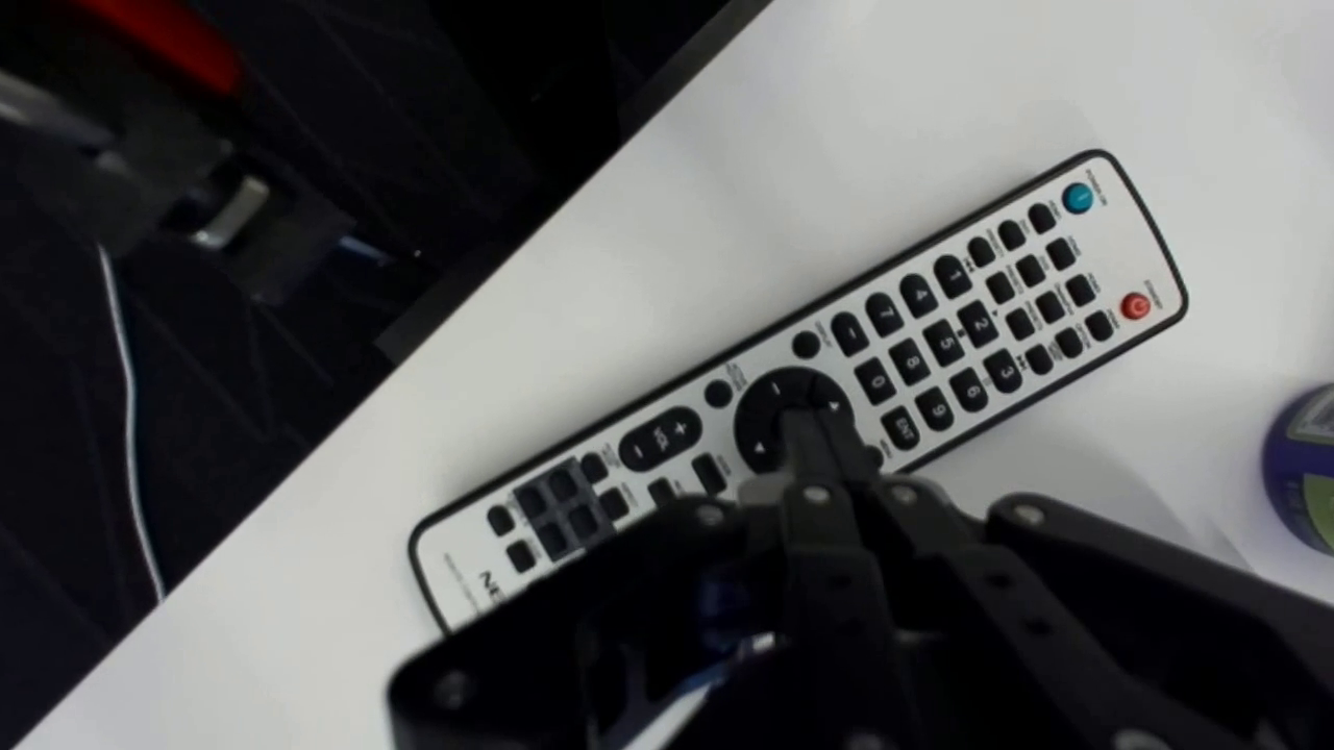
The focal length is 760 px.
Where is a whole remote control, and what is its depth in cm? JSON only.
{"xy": [1039, 288], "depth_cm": 19.4}
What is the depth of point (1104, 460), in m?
0.21
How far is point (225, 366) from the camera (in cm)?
97.7
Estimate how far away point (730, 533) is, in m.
0.12
